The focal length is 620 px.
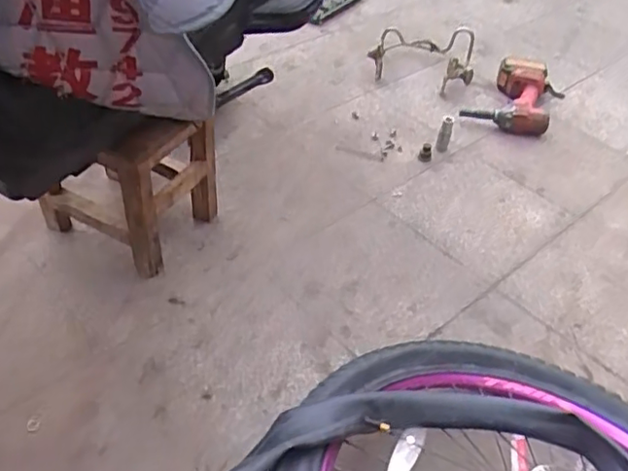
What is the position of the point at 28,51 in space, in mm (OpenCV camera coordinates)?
(-308, -199, 667)

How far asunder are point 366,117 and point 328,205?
366 millimetres

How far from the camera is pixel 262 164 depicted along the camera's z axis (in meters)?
1.347

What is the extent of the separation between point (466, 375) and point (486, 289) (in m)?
0.263

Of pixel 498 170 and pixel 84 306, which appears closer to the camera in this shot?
pixel 84 306

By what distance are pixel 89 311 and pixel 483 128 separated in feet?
3.285

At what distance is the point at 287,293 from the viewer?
106.9 cm

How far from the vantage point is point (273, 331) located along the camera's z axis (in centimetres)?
102.0

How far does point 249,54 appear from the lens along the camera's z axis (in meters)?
1.670

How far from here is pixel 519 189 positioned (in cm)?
133.1

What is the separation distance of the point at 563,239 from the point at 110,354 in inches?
34.23

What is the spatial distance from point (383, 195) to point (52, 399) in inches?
28.74

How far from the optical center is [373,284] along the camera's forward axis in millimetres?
1108

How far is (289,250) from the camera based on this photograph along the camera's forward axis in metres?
1.145

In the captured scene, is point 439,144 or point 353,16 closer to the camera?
point 439,144

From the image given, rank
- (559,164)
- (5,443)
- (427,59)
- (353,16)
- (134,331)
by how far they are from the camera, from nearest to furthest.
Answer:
(5,443), (134,331), (559,164), (427,59), (353,16)

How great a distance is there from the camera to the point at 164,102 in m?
0.751

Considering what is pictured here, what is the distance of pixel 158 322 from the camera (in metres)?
1.008

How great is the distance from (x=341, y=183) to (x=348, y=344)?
40.2cm

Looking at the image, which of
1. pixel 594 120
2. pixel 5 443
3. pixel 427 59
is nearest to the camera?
pixel 5 443

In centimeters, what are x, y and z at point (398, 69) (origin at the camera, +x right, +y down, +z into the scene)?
(22.9, -45.0, 167.8)

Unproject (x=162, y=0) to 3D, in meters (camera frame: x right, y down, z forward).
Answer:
(-0.129, -0.200, 0.526)

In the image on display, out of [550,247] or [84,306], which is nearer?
[84,306]
